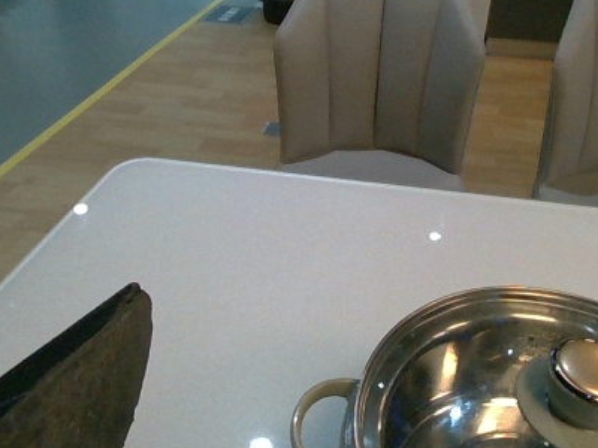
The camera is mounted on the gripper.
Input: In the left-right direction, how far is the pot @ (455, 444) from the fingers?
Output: Something like 71 mm right.
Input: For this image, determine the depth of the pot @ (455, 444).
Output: Estimated at 413 mm.
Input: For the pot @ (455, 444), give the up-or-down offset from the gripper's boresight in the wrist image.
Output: You need 293 mm down.
